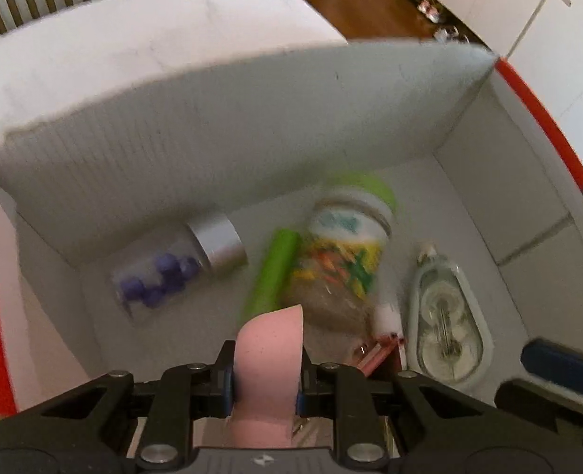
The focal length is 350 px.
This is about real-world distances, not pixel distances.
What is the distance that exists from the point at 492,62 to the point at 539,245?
0.380 feet

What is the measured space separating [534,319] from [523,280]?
30 mm

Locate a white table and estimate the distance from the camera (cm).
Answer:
[125, 46], 28.0 cm

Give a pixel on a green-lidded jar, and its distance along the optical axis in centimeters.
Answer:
(342,253), 16.6 centimeters

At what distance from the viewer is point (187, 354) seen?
0.177 metres

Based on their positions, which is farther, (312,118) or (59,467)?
(312,118)

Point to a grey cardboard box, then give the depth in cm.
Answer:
(219,140), 15.7 cm

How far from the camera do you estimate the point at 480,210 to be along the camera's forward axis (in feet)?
0.751

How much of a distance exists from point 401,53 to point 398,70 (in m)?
0.012

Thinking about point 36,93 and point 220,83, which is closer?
point 220,83

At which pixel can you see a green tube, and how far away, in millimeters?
(274, 267), 188 millimeters

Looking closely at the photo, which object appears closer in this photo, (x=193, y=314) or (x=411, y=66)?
(x=411, y=66)

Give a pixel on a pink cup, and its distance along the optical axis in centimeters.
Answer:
[269, 352], 11.1 centimeters

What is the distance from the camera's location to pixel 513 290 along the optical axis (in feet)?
0.702

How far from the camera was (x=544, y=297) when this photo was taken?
0.187 meters

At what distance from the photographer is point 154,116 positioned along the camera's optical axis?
0.127 metres

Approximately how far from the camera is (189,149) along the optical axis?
6.00 inches

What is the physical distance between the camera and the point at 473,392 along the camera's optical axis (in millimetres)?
192

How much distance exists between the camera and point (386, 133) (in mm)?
211

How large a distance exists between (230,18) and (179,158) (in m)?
0.251

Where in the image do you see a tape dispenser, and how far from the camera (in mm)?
[445, 319], 180 mm

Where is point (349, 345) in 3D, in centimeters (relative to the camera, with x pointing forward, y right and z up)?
(18.8, 3.3, -5.9)

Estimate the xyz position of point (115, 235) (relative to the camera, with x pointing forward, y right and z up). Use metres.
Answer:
(0.177, -0.096, 0.002)
